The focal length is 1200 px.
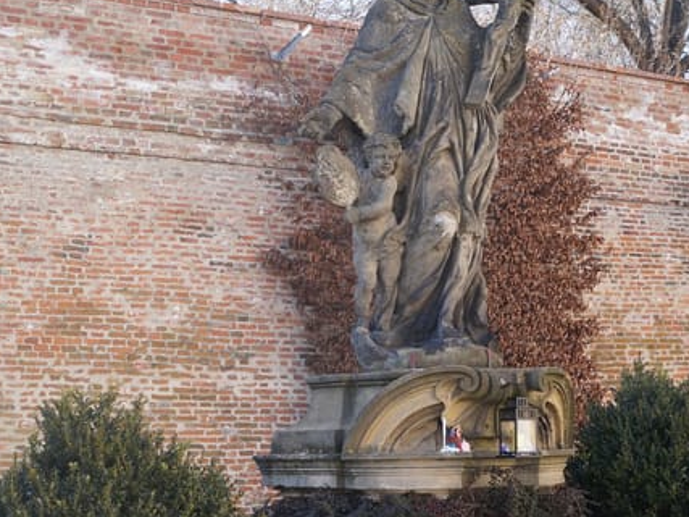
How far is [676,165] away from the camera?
1334 centimetres

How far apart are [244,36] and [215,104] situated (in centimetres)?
73

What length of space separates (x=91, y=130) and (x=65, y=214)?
30.4 inches

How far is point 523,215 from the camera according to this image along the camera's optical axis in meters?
12.0

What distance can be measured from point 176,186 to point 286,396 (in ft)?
7.00

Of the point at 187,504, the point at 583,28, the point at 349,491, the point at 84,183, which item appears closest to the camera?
the point at 187,504

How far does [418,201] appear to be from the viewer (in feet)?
20.7

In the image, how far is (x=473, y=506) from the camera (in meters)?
5.39

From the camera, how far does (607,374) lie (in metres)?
12.6

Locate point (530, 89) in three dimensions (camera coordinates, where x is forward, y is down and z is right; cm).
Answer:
(1222, -172, 189)

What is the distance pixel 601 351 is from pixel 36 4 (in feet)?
21.5

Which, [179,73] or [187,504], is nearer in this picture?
[187,504]

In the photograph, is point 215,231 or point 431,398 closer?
point 431,398

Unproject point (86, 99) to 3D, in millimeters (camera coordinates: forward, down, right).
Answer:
(10445, -1364, -2219)

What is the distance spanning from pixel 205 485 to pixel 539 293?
25.2 feet

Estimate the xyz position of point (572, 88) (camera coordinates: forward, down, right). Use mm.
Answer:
(12595, -1788, 2395)

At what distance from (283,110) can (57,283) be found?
2.61 meters

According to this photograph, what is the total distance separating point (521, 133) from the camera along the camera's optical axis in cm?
1214

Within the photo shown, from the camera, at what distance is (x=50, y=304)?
10.1 meters

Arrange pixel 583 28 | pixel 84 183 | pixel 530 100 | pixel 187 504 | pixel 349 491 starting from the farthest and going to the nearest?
pixel 583 28 → pixel 530 100 → pixel 84 183 → pixel 349 491 → pixel 187 504

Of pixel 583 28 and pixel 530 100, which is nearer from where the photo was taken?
pixel 530 100

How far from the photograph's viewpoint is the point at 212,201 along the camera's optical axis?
10820 millimetres

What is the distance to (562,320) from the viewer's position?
39.6 ft
